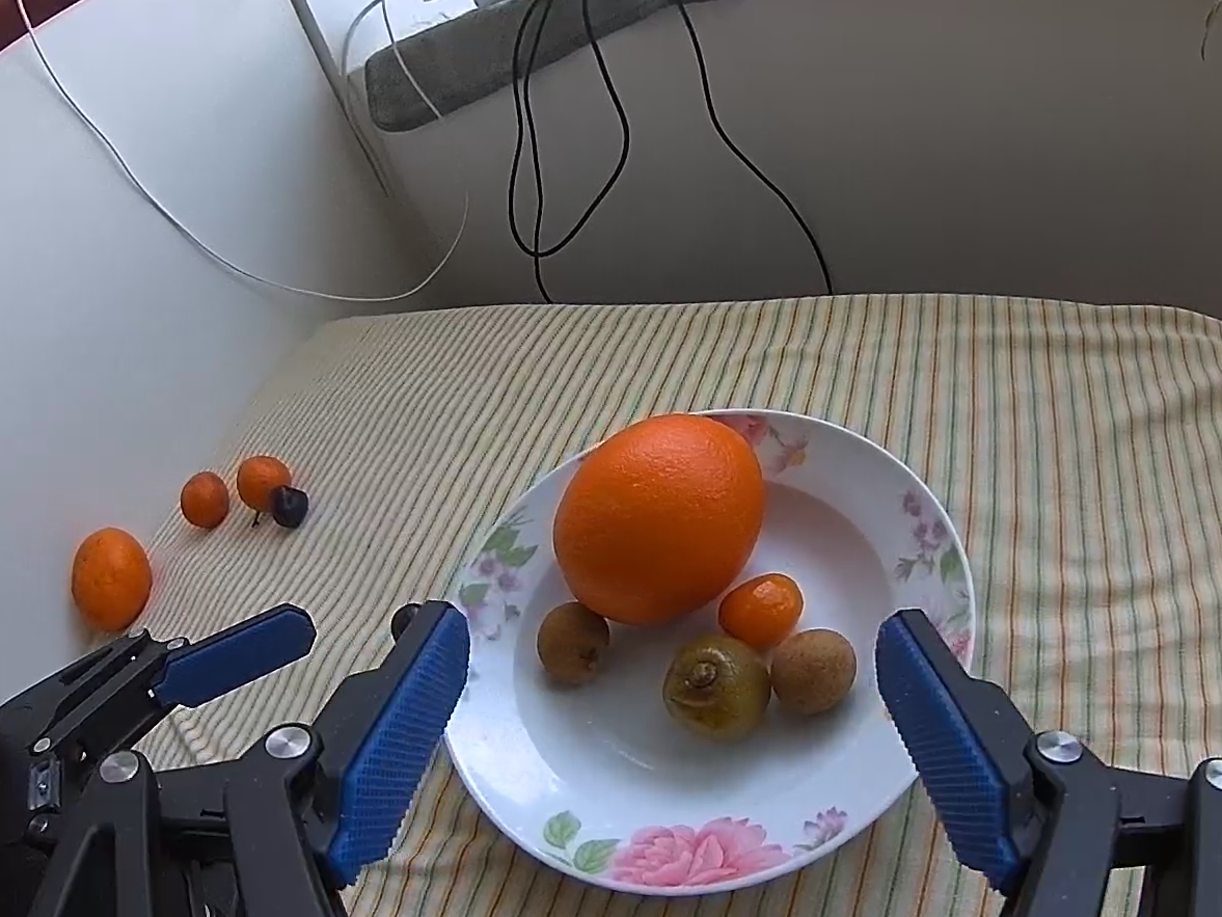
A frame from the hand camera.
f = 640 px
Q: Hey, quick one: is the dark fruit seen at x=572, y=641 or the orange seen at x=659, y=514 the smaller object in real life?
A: the dark fruit
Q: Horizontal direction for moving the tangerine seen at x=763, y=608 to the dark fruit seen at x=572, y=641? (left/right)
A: left
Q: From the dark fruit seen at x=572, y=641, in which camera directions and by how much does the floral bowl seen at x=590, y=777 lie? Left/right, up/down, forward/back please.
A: right: 0.3 in, down: 1.6 in and back: 0.9 in
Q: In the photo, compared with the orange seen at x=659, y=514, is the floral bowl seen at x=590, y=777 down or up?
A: down
